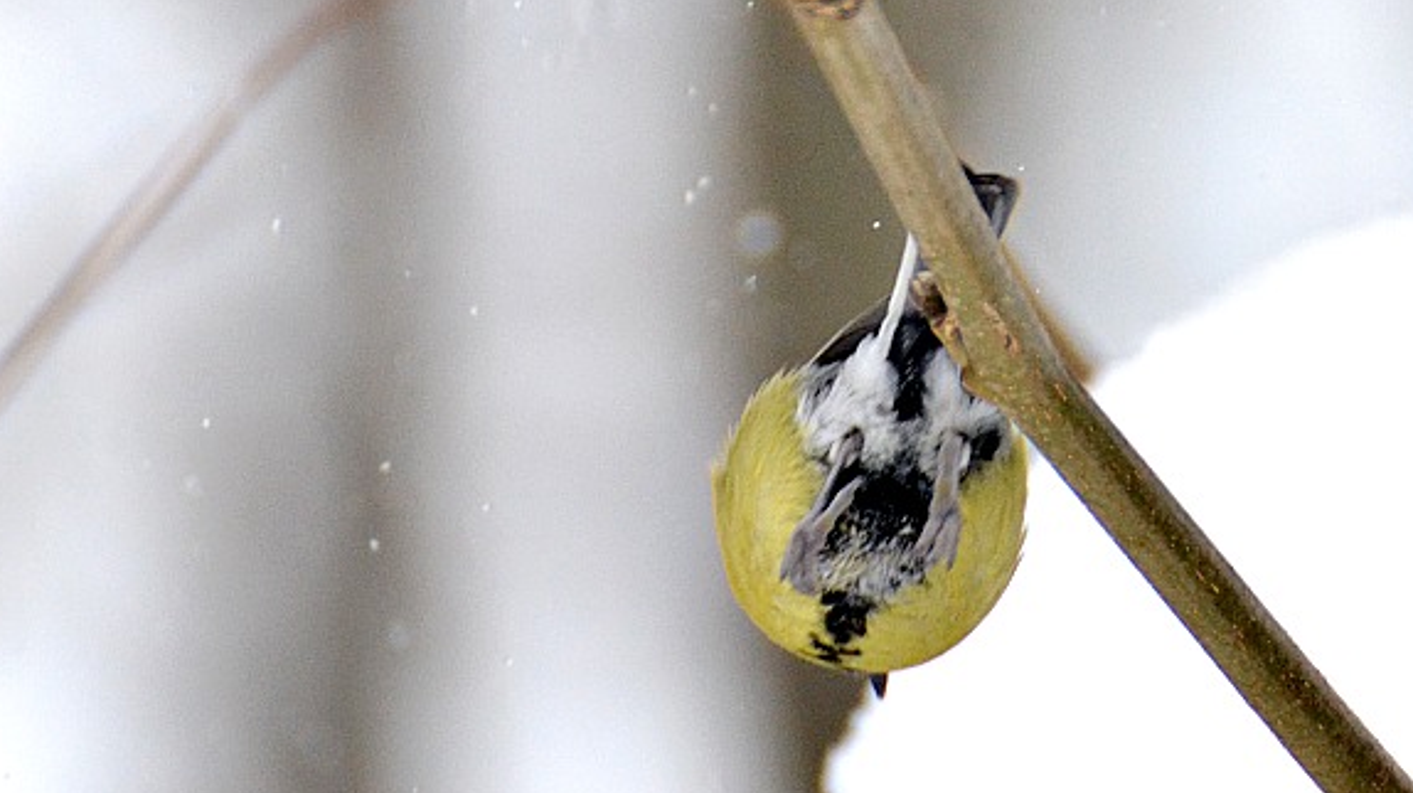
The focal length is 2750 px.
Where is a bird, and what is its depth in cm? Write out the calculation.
Pixel: (875, 491)
Opposite edges: (825, 663), (963, 166)
Size in pixels = √((963 - 825)² + (663 - 166)²) = 516 px
Physical size ≈ 10.3 cm
Depth = focal length · physical size / size in pixels = 2750 · 10.3 / 516 = 54.9 cm
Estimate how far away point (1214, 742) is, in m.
0.653
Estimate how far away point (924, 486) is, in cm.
54.9
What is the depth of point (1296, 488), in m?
0.700
